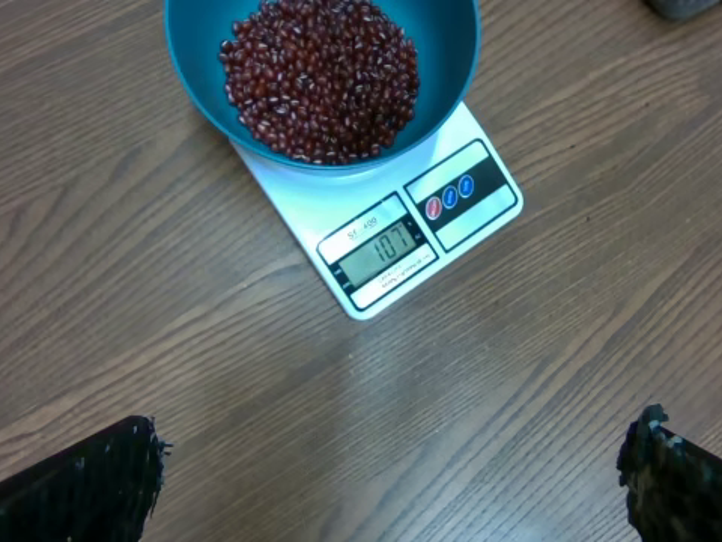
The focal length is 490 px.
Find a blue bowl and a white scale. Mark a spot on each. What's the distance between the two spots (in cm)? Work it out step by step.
Blue bowl: at (429, 24), depth ~ 31.3 cm
White scale: at (385, 223), depth ~ 33.3 cm
Difference in the image plane ~ 12.9 cm
Depth difference = 33.3 - 31.3 = 2.0 cm
Straight-line distance = sqrt(difference in the image plane**2 + depth difference**2) = sqrt(12.9**2 + 2.0**2) = 13.1 cm
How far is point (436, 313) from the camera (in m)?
0.352
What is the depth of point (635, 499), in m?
0.094
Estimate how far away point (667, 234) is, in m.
0.384
